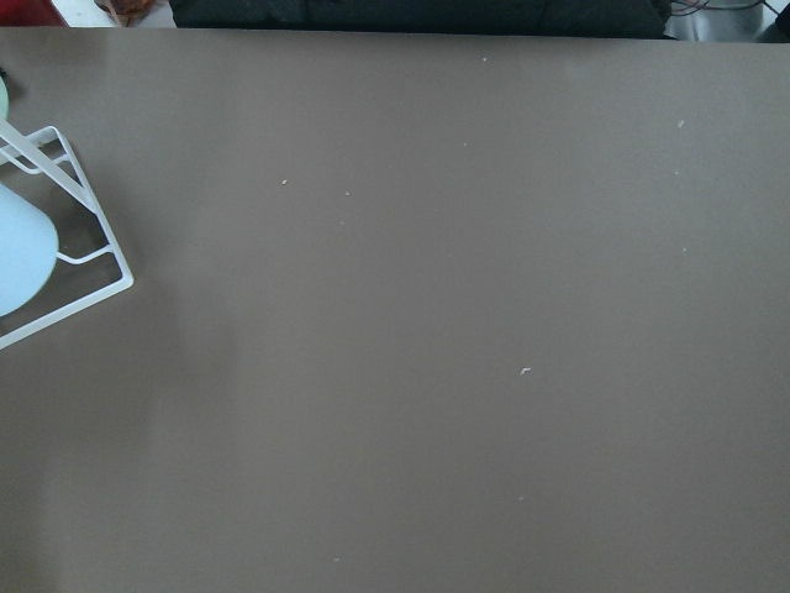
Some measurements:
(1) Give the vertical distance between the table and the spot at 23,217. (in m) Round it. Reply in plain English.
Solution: It's 0.10 m up.
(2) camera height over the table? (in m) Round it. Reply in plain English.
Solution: The camera is at 0.39 m.
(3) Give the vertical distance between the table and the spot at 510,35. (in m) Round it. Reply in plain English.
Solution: Its height is 0.00 m.
